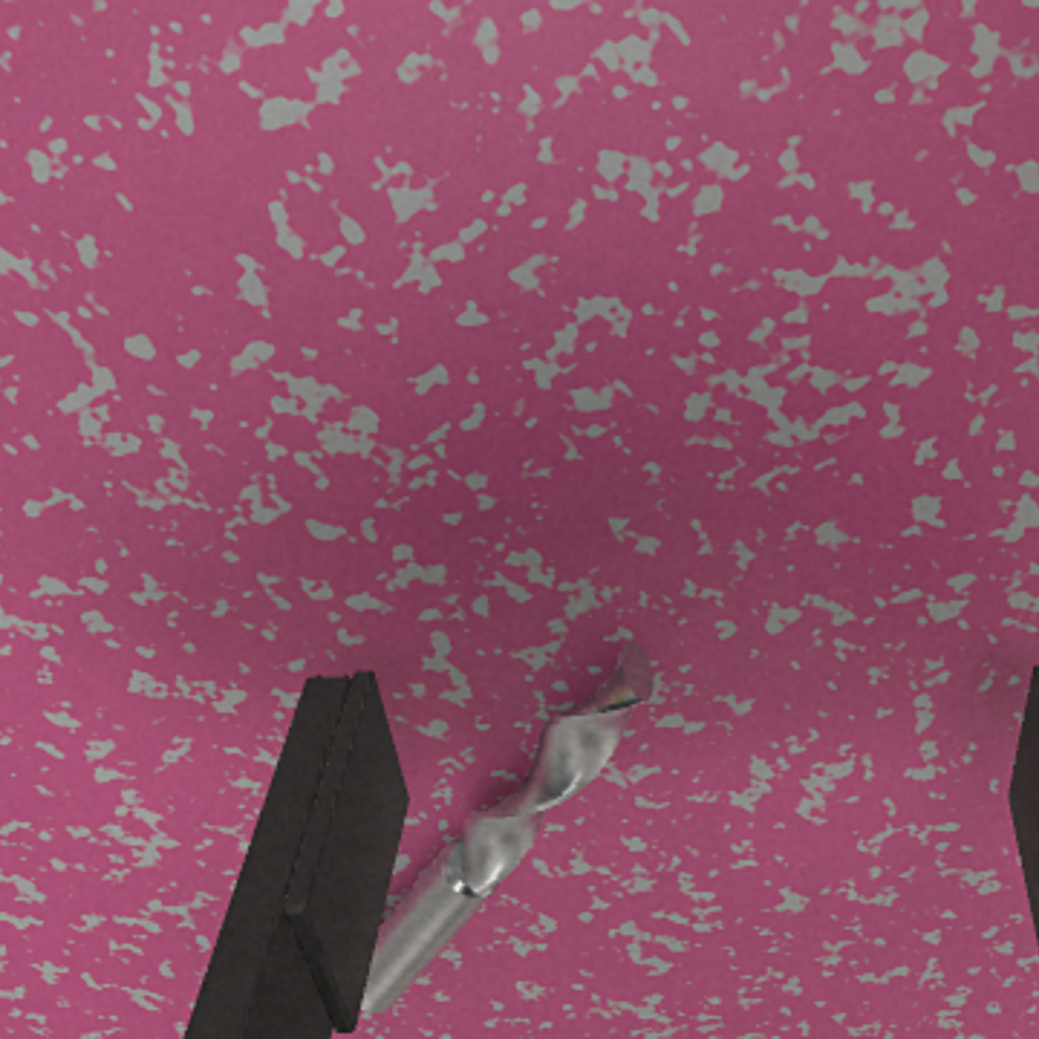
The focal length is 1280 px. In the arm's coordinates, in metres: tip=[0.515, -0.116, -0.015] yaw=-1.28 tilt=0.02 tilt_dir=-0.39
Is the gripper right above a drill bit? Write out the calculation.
Drill bit: pixel (503, 832)
Spot straight below the gripper: (704, 651)
Gap right in the picture ≈ -0.026 m
Gap up in the picture ≈ -0.025 m
Picture right, in the arm's axes = (cos(yaw), sin(yaw)) = (cos(-1.28), sin(-1.28)) = (0.287, -0.958)
Picture up, in the arm's axes = (-sin(yaw), cos(yaw)) = (0.958, 0.287)
Move = gap right × picture right + gap up × picture up = -0.026 × (0.287, -0.958) + (-0.025) × (0.958, 0.287) = (-0.031, 0.018) m
New position = tip + move = (0.515, -0.116) + (-0.031, 0.018) = (0.484, -0.098) m
Distance to move = √((-0.031)² + 0.018²) = 0.036 m
Lined up (within 0.02 m)? 0.036 ≥ 0.02, so no
